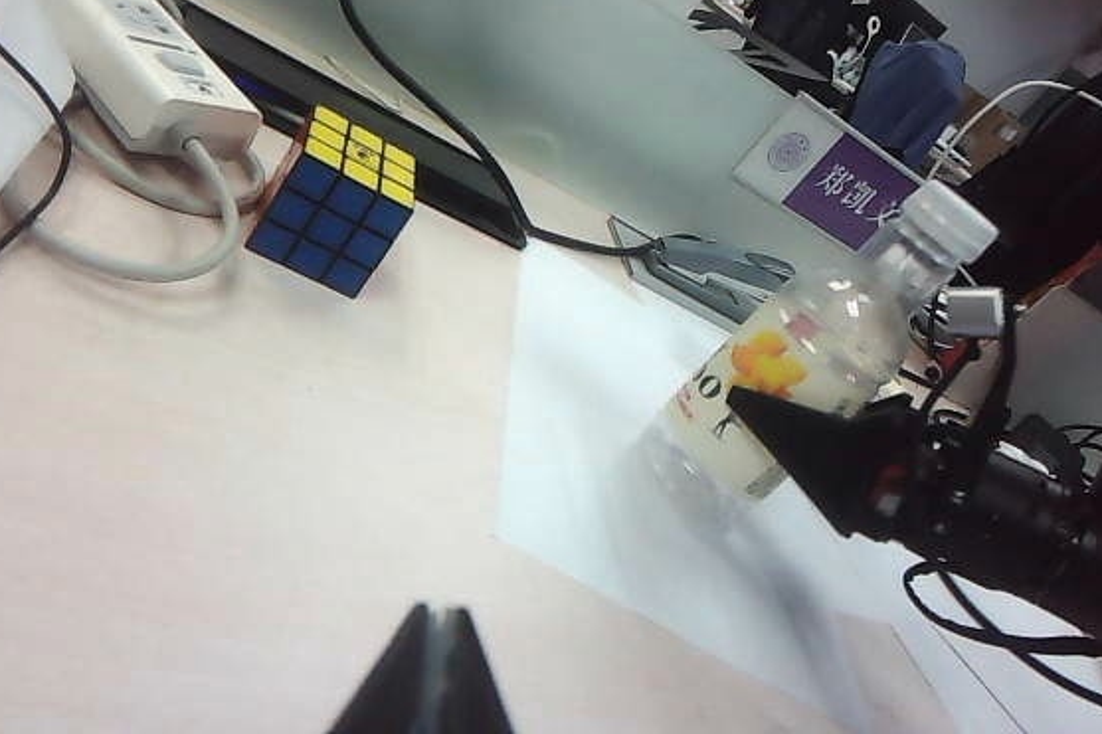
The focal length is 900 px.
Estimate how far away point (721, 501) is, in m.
0.50
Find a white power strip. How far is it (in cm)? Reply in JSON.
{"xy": [151, 82], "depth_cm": 39.4}
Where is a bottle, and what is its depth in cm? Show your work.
Position in the image: (824, 339)
Endpoints: (668, 489), (972, 208)
Span in pixels = sqrt((972 - 668)^2 + (489 - 208)^2) = 414 px
Physical span ≈ 20.9 cm
Depth = focal length * physical span / span in pixels = 900 * 20.9 / 414 = 45.4 cm
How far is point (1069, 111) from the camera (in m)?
1.06
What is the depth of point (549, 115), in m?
0.72
